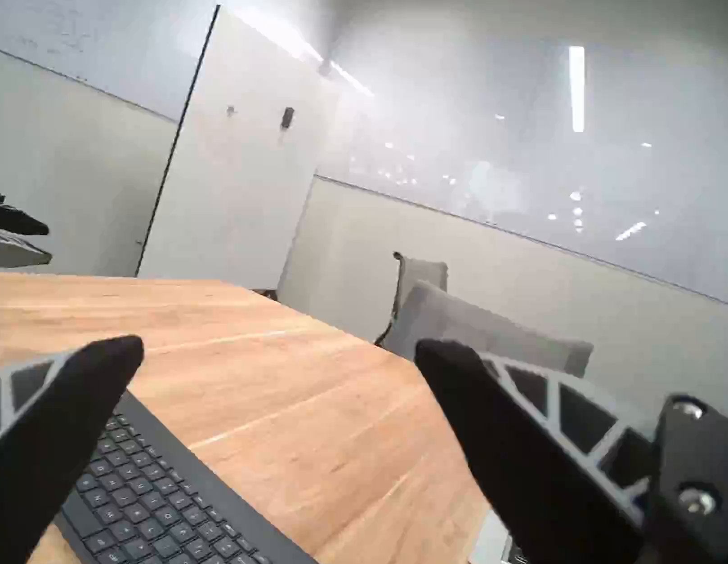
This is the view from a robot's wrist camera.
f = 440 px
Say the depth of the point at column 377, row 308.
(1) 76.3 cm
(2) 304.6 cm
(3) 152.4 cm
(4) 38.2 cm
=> 2
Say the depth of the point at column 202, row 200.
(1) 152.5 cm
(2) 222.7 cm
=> 2
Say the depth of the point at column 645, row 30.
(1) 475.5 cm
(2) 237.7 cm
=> 2
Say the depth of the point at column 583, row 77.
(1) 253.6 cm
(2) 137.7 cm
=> 1
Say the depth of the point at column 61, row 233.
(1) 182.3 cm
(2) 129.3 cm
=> 1
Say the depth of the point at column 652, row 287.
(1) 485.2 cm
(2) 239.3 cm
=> 2
